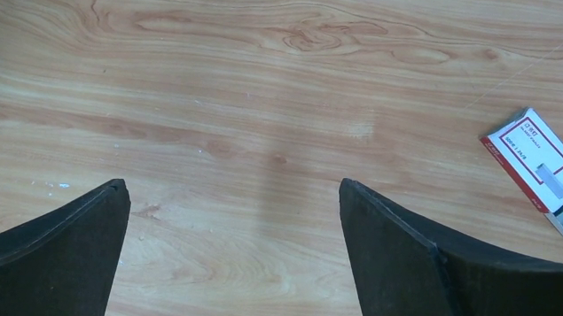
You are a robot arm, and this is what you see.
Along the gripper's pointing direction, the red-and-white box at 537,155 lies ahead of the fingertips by 8.7 centimeters.
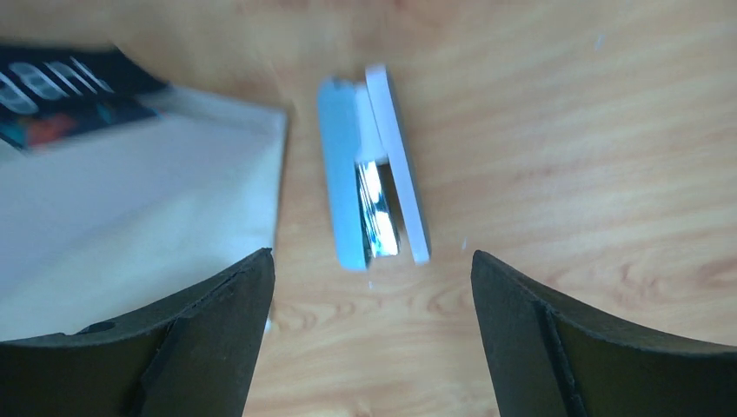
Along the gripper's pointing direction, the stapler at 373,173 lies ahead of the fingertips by 5.8 centimeters.
